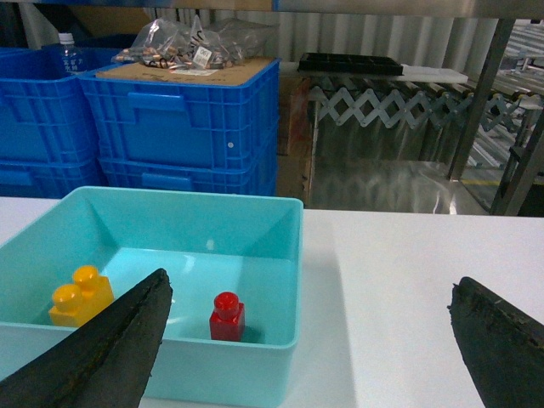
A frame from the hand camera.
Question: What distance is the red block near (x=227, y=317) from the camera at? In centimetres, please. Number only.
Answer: 34.9

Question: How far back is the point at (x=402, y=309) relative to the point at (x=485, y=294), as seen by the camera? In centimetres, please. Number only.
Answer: 34.3

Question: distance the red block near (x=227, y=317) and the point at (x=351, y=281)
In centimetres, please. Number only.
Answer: 19.8

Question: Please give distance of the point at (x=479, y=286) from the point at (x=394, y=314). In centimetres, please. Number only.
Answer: 36.1

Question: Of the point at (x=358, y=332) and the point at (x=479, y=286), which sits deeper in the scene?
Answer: point at (x=358, y=332)

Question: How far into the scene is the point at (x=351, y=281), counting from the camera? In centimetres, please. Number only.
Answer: 47.3

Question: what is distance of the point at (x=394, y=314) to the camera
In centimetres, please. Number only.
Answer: 42.6

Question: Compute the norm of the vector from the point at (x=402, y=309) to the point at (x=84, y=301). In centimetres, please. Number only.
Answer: 37.2

